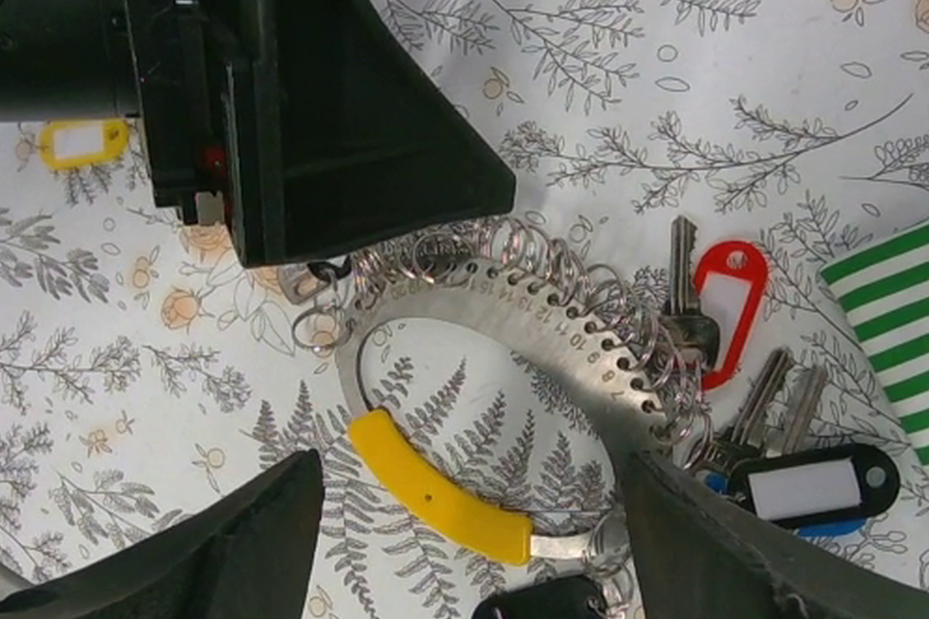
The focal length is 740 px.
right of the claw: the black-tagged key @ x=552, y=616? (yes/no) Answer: yes
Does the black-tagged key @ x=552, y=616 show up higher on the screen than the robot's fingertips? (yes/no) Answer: no
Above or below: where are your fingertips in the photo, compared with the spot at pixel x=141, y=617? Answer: above
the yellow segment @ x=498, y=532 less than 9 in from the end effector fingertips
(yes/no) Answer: yes
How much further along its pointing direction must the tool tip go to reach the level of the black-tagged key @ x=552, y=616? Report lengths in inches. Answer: 0.5
